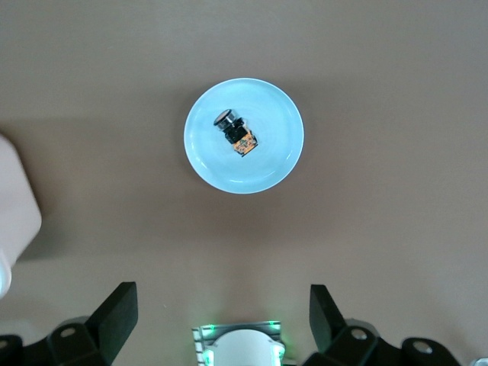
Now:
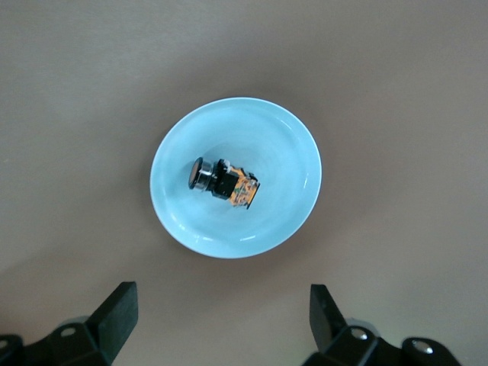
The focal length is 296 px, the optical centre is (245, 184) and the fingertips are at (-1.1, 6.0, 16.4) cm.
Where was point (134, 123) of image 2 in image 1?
[201, 67]
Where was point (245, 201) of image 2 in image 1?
[243, 151]
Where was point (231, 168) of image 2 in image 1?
[245, 125]
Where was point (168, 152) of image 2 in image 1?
[211, 96]
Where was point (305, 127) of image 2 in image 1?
[301, 122]
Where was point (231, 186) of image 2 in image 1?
[240, 136]
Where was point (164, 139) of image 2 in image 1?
[213, 86]
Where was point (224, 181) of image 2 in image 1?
[237, 131]
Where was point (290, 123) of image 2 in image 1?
[294, 117]
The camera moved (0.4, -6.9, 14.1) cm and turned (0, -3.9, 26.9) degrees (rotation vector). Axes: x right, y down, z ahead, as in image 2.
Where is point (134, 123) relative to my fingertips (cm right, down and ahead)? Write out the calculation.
In image 1: (201, 67)
Lens distortion: small
Without the rotation = (201, 67) rotated by (0, 3.9, -26.9) degrees = (173, 96)
Shift in x = 173 − 134 = 39 px
Pixels from centre = 173 − 245 = -72 px
Depth = (focal length × move right − pixels from centre × move ahead) / shift = (296 × 0.4 − (-72) × 14.1) / 39 = (118.4 − (-1015.2)) / 39 = 1133.6 / 39 = 29.1 cm
Right of the camera = (x − centre x) × depth / focal length = (134 − 245) × 29.1 / 296 = -10.9 cm
Down from the camera = (y − centre y) × depth / focal length = (123 − 184) × 29.1 / 296 = -6.0 cm
Offset = (right, down, depth) − fingertips = (-10.9, -6.0, 29.1) − (-1.1, 6.0, 16.4) = (-9.8, -12.0, 12.7) cm
Is that point where the fingertips would close? no
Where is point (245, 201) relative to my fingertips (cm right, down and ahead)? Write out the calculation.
In image 1: (243, 151)
Lens distortion: small
Without the rotation = (243, 151) rotated by (0, 3.9, -26.9) degrees = (248, 151)
Shift in y = 151 − 201 = -50 px
Pixels from centre = 151 − 184 = -33 px
Depth = (focal length × move down − pixels from centre × move ahead) / shift = (296 × (-6.9) − (-33) × 14.1) / (-50) = (-2042.4 − (-465.3)) / (-50) = -1577.1 / (-50) = 31.5 cm
Right of the camera = (x − centre x) × depth / focal length = (245 − 245) × 31.5 / 296 = 0.0 cm
Down from the camera = (y − centre y) × depth / focal length = (201 − 184) × 31.5 / 296 = 1.8 cm
Offset = (right, down, depth) − fingertips = (0.0, 1.8, 31.5) − (-1.1, 6.0, 16.4) = (1.1, -4.2, 15.1) cm
Is that point where the fingertips would close? no
